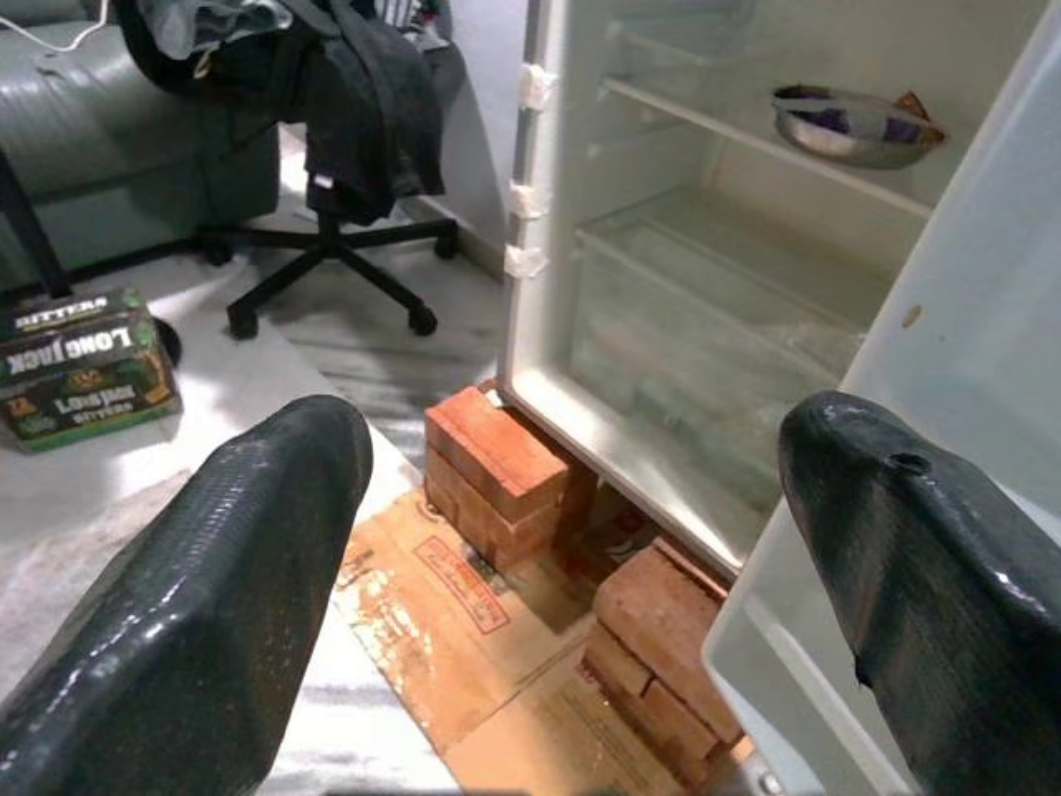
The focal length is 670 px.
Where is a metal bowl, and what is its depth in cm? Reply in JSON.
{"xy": [849, 125], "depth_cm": 58.6}
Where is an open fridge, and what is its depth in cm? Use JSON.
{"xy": [713, 314], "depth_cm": 72.9}
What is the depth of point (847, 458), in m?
0.082
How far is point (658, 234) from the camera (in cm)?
86.9
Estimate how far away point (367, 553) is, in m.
0.984
